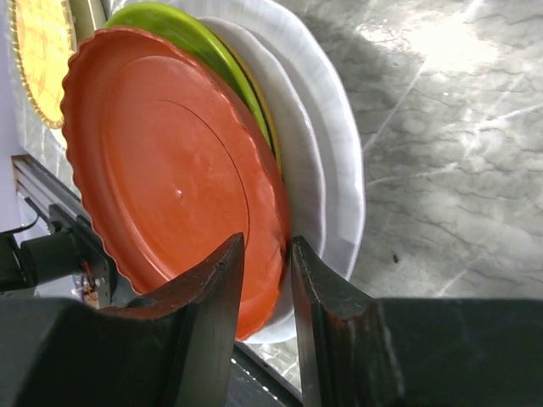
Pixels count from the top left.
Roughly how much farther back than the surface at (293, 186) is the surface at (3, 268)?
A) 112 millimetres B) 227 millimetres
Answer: B
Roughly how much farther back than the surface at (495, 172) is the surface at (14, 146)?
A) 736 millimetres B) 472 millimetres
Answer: B
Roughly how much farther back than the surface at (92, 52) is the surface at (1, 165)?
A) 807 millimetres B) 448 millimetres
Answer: B
